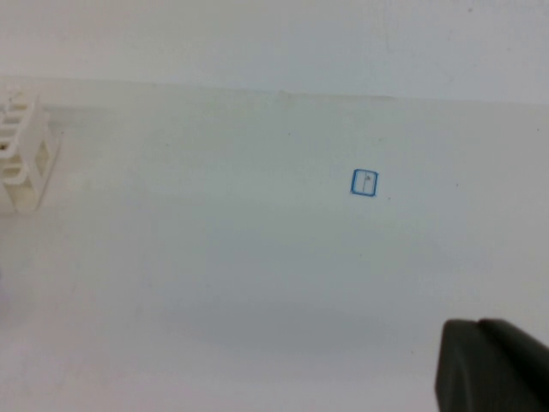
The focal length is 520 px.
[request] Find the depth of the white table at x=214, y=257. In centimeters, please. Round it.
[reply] Somewhere near 46 centimeters.
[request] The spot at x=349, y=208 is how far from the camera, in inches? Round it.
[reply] Roughly 20 inches.
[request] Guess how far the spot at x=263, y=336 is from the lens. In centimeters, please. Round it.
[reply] Approximately 41 centimeters.
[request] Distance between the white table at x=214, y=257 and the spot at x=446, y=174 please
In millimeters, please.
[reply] Estimated: 269 millimeters.
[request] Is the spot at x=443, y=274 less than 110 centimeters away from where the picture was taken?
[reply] yes
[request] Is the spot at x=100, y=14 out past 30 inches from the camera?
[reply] no
